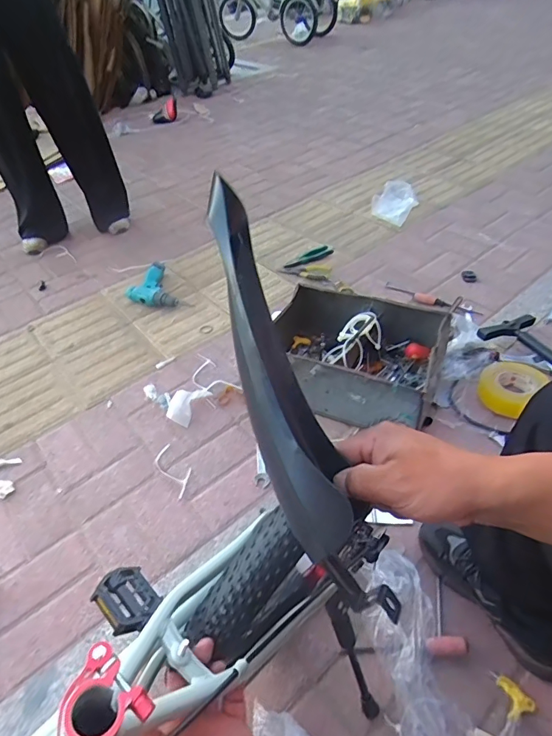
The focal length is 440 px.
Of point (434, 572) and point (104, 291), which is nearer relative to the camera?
point (434, 572)

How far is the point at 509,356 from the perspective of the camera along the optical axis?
3.719 ft

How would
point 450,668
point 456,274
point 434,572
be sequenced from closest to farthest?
point 450,668 → point 434,572 → point 456,274

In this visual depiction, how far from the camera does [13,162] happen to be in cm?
161.0

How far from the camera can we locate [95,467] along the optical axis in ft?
3.31

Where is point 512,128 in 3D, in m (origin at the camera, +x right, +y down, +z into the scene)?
(1.035, -1.048, 1.931)

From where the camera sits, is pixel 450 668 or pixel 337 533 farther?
pixel 450 668

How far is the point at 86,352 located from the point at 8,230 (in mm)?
849

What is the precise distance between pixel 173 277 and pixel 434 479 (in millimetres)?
1422

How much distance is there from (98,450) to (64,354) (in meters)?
0.38

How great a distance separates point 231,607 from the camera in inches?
16.23

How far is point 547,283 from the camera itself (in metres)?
1.31

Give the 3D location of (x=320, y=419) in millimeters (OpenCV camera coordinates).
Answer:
(103, 120, 1034)

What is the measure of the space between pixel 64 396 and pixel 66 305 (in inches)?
14.99

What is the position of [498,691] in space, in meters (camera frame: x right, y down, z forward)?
(0.339, 0.492, 0.673)

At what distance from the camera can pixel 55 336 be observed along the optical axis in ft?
4.33

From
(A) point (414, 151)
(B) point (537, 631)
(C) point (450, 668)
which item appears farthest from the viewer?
(A) point (414, 151)

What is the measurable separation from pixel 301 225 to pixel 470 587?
4.500 ft

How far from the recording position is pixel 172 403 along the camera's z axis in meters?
1.08

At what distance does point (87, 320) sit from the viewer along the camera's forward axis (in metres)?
1.38

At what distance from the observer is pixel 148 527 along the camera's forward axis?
882 millimetres

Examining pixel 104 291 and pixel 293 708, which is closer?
pixel 293 708

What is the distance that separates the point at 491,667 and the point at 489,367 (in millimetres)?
619
